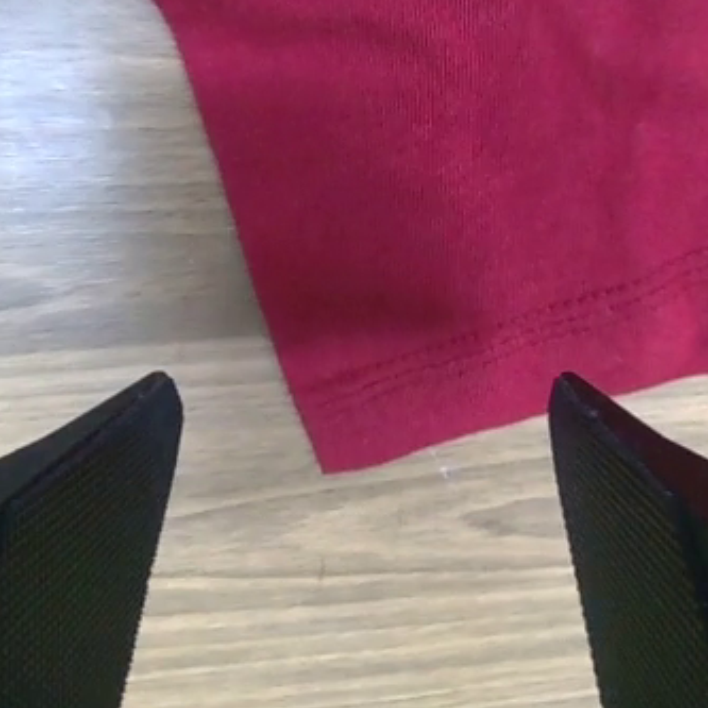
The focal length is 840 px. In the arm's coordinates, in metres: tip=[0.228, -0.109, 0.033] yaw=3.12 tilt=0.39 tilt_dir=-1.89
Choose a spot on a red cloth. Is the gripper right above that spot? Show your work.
Red cloth: pixel (636, 75)
Going straight down, the gripper lands at: (349, 326)
Offset right in the image ≈ 0.054 m
Offset up in the image ≈ 0.049 m
Image right, in the arm's axes = (cos(yaw), sin(yaw)) = (cos(3.12), sin(3.12)) = (-1.000, 0.022)
Image up, in the arm's axes = (-sin(yaw), cos(yaw)) = (-0.022, -1.000)
Move = offset right · image right + offset up · image up = 0.054 · (-1.000, 0.022) + 0.049 · (-0.022, -1.000) = (-0.055, -0.048) m
Goal = tip + move = (0.228, -0.109) + (-0.055, -0.048) = (0.173, -0.157) m
Distance to move = √((-0.055)² + (-0.048)²) = 0.073 m
Lined up (within 0.02 m)? 0.073 ≥ 0.02, so no
